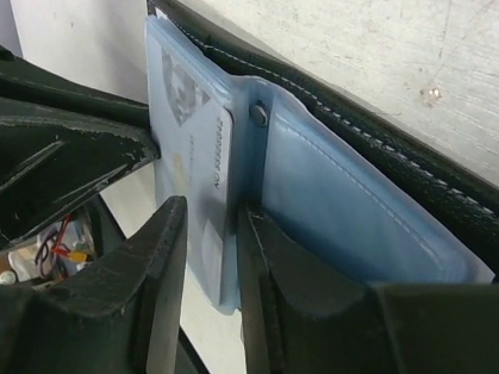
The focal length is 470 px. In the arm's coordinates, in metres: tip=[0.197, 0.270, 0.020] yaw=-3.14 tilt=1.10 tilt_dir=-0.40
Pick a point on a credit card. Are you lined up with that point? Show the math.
Credit card: at (199, 144)
Going straight down, the gripper lands at: (211, 207)
Offset right in the image ~ -0.005 m
Offset up in the image ~ 0.021 m
Image right, in the arm's axes = (cos(yaw), sin(yaw)) = (cos(-3.14), sin(-3.14)) = (-1.000, -0.002)
Image up, in the arm's axes = (-sin(yaw), cos(yaw)) = (0.002, -1.000)
Move = offset right * image right + offset up * image up = -0.005 * (-1.000, -0.002) + 0.021 * (0.002, -1.000) = (0.005, -0.021) m
Target = tip + move = (0.197, 0.270) + (0.005, -0.021) = (0.202, 0.249) m
Length of the move = sqrt(0.005**2 + (-0.021)**2) = 0.022 m
Lined up (within 0.02 m)? 0.022 >= 0.02, so no
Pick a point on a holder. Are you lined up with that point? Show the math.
Holder: at (461, 204)
Going straight down, the gripper lands at: (211, 207)
Offset right in the image ~ 0.070 m
Offset up in the image ~ 0.043 m
Image right, in the arm's axes = (cos(yaw), sin(yaw)) = (cos(-3.14), sin(-3.14)) = (-1.000, -0.002)
Image up, in the arm's axes = (-sin(yaw), cos(yaw)) = (0.002, -1.000)
Move = offset right * image right + offset up * image up = 0.070 * (-1.000, -0.002) + 0.043 * (0.002, -1.000) = (-0.070, -0.043) m
Target = tip + move = (0.197, 0.270) + (-0.070, -0.043) = (0.127, 0.227) m
Length of the move = sqrt((-0.070)**2 + (-0.043)**2) = 0.082 m
Lined up (within 0.02 m)? 0.082 >= 0.02, so no
